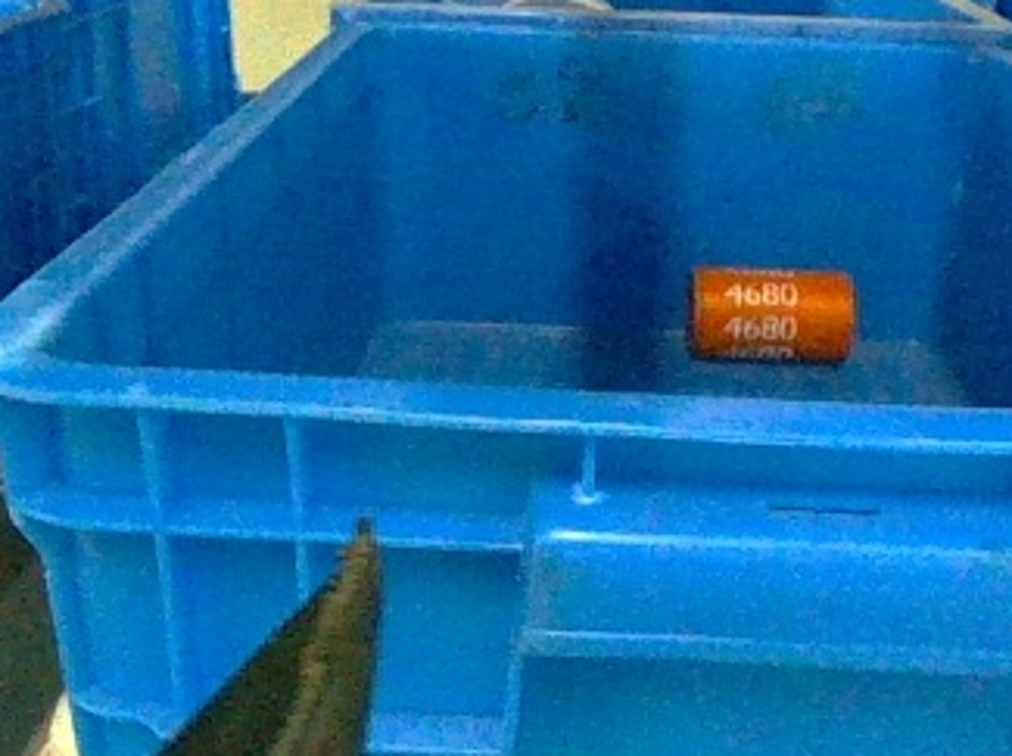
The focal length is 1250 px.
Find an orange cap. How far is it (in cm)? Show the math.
Pixel: (773, 312)
Endpoints: (688, 312), (856, 319)
Size in pixels = sqrt((856 - 688)^2 + (319 - 312)^2) = 168 px
True size: about 8.1 cm
Depth = focal length * true size / size in pixels = 1250 * 8.1 / 168 = 60.3 cm
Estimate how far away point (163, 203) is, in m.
0.32
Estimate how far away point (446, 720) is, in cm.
24.3
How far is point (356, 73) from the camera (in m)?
0.57
